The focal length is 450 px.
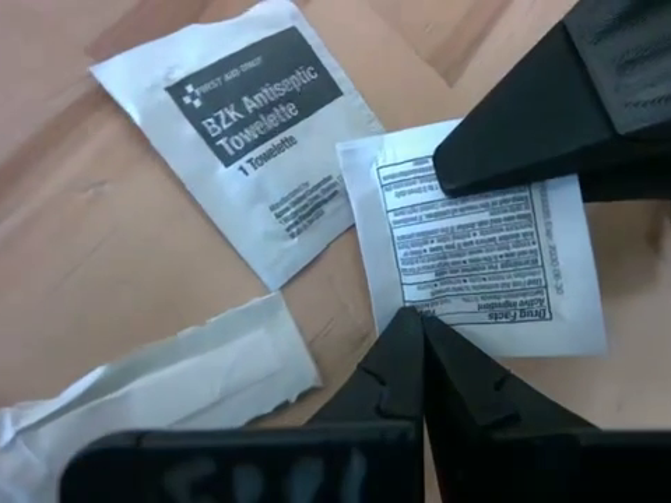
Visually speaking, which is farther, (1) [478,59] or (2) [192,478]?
(1) [478,59]

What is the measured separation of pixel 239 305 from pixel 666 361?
140 mm

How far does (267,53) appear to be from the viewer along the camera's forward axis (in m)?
0.11

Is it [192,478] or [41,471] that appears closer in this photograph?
[192,478]

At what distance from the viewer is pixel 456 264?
4.09 inches

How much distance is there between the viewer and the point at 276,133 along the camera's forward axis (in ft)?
0.34

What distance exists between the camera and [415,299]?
108 mm

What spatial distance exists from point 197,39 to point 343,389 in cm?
8.2

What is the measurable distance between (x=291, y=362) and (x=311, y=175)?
0.139 feet

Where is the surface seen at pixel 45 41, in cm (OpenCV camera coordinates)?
(-5.6, -4.1, 9.3)

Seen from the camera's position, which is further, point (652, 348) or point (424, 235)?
point (652, 348)

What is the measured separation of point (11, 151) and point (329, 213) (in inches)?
2.39

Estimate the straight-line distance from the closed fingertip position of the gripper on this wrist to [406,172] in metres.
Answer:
0.04

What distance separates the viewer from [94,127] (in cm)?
9.3

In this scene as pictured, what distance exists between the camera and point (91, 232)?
0.294 feet

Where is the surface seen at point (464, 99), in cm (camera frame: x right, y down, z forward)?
(3.8, -4.4, 12.9)

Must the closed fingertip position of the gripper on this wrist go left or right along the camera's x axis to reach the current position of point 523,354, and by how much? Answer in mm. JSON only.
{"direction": "right", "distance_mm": 22}

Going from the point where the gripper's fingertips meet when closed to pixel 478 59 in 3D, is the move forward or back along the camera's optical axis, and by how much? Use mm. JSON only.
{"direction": "forward", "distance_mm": 26}

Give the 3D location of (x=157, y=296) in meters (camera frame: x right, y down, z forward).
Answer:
(-0.034, 0.009, 0.091)

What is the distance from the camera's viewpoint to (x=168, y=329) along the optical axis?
3.58 inches

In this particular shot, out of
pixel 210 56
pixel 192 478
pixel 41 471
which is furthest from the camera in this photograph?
pixel 210 56

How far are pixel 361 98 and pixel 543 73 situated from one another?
0.149ft

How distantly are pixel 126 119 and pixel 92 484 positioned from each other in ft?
0.25

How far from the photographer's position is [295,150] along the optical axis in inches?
4.17

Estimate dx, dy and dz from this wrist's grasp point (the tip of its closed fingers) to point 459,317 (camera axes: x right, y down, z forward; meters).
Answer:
(0.008, -0.004, -0.003)

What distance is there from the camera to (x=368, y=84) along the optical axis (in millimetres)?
118

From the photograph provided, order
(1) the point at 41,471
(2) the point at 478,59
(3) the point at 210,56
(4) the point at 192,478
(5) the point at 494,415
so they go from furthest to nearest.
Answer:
1. (2) the point at 478,59
2. (3) the point at 210,56
3. (1) the point at 41,471
4. (5) the point at 494,415
5. (4) the point at 192,478
